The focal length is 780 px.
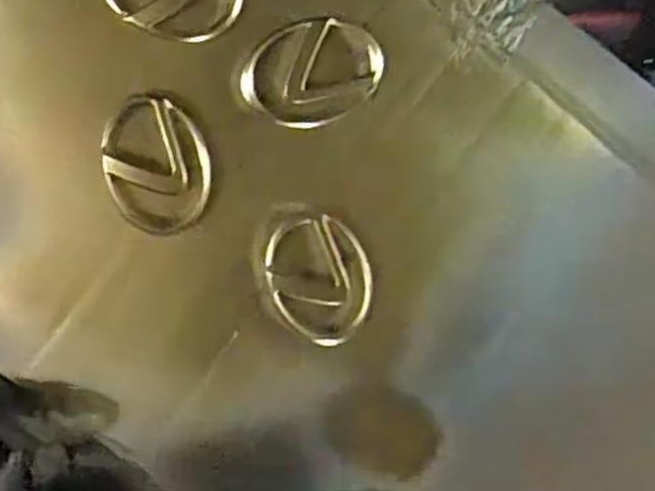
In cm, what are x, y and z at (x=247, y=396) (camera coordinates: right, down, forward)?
(-3.9, 7.2, 37.7)

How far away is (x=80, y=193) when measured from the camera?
1.184ft

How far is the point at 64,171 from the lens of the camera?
14.07 inches

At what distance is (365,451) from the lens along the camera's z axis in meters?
0.39

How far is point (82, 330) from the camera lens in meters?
0.36

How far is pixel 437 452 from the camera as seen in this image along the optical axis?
0.39 metres

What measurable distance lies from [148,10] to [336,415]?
0.21 m

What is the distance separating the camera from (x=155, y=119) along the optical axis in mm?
338

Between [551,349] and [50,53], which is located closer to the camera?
[50,53]

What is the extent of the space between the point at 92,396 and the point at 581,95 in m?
0.28

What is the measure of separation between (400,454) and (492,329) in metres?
0.07

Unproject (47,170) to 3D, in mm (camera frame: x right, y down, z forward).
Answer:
(-132, -36, 355)

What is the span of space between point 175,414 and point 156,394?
0.043 feet

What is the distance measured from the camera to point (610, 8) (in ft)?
4.84

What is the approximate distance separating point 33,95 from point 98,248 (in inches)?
3.11

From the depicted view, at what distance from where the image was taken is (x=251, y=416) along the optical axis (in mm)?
378

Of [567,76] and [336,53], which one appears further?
[567,76]

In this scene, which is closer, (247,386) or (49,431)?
(49,431)

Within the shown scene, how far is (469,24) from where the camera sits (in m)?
0.37

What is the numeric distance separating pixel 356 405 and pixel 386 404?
14 millimetres

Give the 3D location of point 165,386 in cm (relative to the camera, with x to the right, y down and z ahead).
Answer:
(-7.8, 6.8, 37.0)
